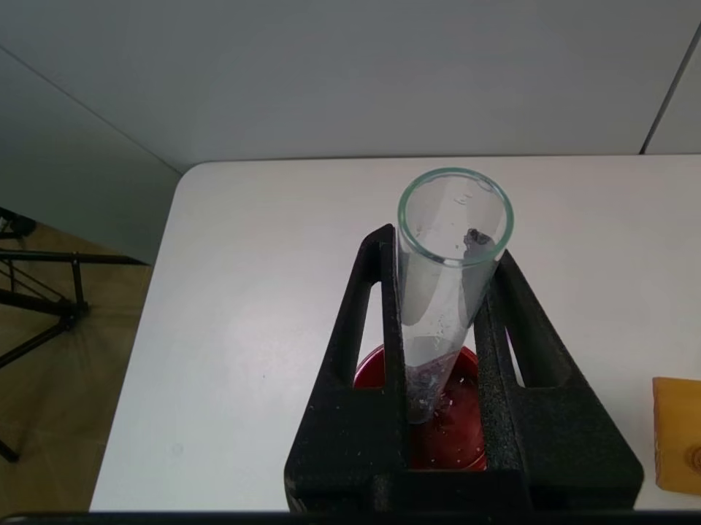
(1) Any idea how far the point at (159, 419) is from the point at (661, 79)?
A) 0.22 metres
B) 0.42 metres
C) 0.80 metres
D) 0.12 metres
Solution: B) 0.42 metres
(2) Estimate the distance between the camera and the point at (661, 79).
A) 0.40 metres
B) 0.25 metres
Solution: B) 0.25 metres
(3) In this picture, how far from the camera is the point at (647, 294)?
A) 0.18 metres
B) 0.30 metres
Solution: B) 0.30 metres
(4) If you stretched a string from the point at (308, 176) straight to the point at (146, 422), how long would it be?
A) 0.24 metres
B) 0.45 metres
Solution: A) 0.24 metres
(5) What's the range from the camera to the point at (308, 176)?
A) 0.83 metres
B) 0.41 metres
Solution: B) 0.41 metres
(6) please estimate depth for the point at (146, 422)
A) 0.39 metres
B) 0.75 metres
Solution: A) 0.39 metres
